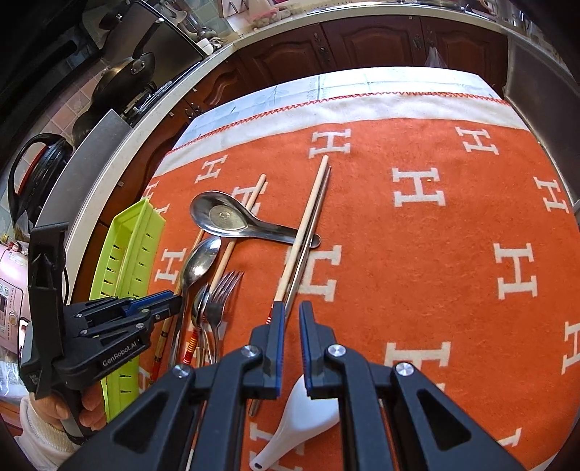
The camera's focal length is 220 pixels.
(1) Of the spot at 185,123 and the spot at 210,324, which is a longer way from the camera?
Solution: the spot at 185,123
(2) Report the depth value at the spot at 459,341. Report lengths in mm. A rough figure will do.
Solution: approx. 106 millimeters
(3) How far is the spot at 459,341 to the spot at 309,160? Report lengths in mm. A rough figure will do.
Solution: approx. 214 millimeters
